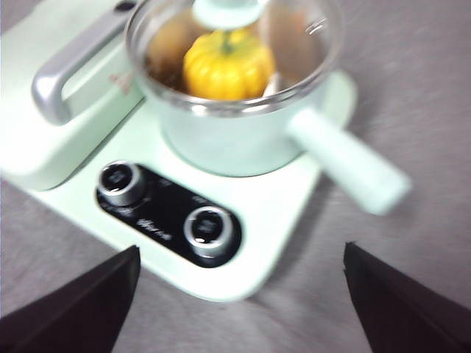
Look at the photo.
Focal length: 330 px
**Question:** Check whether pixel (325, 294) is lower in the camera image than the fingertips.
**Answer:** Yes

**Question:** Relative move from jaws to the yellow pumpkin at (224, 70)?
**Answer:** Left 1.5 centimeters / up 5.3 centimeters / forward 19.0 centimeters

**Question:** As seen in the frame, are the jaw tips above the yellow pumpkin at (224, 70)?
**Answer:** No

